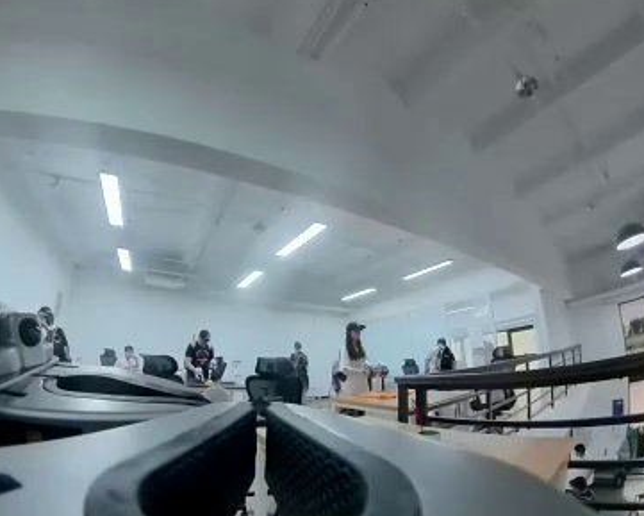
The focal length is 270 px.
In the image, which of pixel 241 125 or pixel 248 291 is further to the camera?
pixel 248 291

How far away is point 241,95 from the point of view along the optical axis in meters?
1.592

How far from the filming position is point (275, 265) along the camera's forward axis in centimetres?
640.1

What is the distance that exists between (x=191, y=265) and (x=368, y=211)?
5341mm

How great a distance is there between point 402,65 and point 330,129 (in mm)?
1208

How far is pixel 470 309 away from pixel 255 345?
4.912 metres

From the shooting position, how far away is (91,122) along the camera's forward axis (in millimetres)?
1005

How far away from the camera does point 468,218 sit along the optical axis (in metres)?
2.744

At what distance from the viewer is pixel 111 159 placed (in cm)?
269.6

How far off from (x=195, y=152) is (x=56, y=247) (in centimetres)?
534.3

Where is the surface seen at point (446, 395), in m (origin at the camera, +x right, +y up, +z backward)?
(1.109, -1.152, -2.138)

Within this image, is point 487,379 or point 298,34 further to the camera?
point 298,34

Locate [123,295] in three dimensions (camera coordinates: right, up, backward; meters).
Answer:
(-4.617, -0.872, -5.220)

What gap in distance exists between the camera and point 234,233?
497.1 centimetres

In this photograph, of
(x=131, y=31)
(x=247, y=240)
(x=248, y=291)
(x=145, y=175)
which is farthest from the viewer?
(x=248, y=291)

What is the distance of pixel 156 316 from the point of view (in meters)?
5.465

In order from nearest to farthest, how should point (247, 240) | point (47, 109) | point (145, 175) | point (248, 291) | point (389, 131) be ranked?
1. point (47, 109)
2. point (389, 131)
3. point (145, 175)
4. point (247, 240)
5. point (248, 291)

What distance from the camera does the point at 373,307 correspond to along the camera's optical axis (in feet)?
22.163

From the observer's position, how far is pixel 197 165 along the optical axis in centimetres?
144.4

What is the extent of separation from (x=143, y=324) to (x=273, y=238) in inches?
145.98

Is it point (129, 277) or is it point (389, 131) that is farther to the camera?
point (129, 277)

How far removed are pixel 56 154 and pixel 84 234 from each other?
2.500 meters

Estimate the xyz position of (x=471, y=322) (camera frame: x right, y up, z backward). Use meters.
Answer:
(3.128, -1.280, -5.343)
